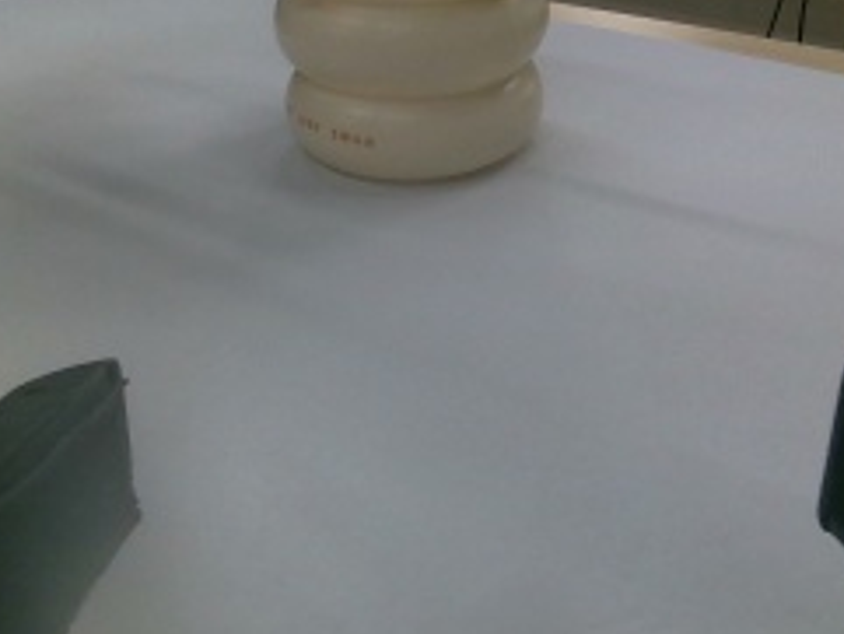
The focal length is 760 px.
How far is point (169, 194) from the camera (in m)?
0.291
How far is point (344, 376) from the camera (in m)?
0.204
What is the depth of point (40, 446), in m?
0.072
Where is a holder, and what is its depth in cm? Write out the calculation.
Position in the image: (414, 61)
Edges: (285, 50), (534, 50)
Apparent span = 534 − 285 = 249 px
True span ≈ 8.9 cm
Distance from the camera = focal length × true span / apparent span = 760 × 8.9 / 249 = 27.2 cm
